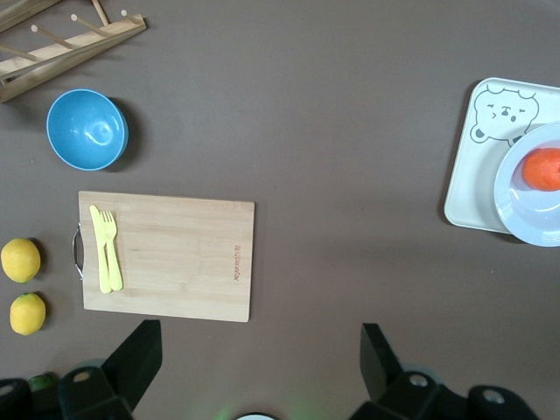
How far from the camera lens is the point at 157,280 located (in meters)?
0.657

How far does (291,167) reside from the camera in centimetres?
62.6

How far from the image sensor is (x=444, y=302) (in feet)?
2.181

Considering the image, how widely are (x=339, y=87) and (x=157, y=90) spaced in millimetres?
326

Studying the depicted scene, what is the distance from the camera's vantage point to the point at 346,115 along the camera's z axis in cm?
60.8

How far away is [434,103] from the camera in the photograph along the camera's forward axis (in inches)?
23.71

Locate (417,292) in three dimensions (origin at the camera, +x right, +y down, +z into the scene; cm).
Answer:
(26.5, 15.5, 66.3)

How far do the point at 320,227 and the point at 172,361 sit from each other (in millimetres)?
414

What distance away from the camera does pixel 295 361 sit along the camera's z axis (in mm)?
695

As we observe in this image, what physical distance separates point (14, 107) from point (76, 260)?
30.3 cm

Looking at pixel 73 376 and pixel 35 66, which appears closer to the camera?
pixel 73 376

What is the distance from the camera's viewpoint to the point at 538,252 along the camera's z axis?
0.644 m

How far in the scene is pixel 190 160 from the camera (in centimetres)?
62.7

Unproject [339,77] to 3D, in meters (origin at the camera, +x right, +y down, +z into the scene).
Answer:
(0.101, -0.241, 0.597)

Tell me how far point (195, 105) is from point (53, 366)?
618 mm

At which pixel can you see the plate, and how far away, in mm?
(528,224), 630 mm

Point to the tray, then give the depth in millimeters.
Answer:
(472, 174), 619 millimeters

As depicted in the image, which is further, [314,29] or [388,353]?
[314,29]

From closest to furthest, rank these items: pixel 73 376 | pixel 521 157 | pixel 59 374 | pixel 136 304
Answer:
1. pixel 73 376
2. pixel 521 157
3. pixel 136 304
4. pixel 59 374
